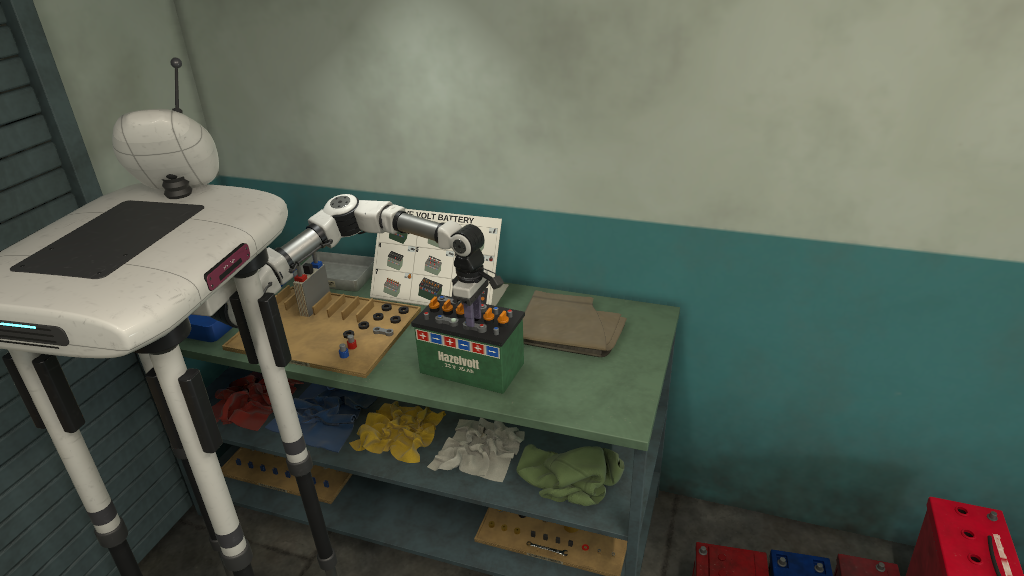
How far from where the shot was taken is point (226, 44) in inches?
88.22

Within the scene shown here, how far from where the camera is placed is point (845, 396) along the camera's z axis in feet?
7.067

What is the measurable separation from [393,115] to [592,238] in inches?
28.92

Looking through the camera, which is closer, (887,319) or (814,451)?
(887,319)

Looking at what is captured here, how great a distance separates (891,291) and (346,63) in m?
1.738

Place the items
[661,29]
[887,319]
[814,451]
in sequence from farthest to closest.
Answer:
1. [814,451]
2. [887,319]
3. [661,29]

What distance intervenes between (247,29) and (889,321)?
84.17 inches

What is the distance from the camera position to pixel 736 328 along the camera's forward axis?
2158 millimetres

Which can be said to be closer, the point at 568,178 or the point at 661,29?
the point at 661,29

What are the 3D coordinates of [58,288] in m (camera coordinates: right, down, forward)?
(-0.715, 0.001, 1.090)

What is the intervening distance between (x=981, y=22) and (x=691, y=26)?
0.642 metres

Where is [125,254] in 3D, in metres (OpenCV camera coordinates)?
(-0.659, -0.057, 1.180)

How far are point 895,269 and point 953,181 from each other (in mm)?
276

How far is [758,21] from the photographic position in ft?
5.625

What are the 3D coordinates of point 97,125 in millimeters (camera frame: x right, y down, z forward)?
(-1213, -476, 2024)

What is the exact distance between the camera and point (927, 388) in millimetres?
2053

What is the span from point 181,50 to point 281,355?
1367 millimetres

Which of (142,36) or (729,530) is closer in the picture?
(142,36)

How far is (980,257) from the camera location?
1822 millimetres

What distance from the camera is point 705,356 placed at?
2245 millimetres

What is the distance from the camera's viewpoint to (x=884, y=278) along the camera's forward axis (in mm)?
1931

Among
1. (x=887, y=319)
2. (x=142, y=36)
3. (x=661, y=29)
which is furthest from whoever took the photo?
(x=142, y=36)

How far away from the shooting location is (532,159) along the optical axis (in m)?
2.096
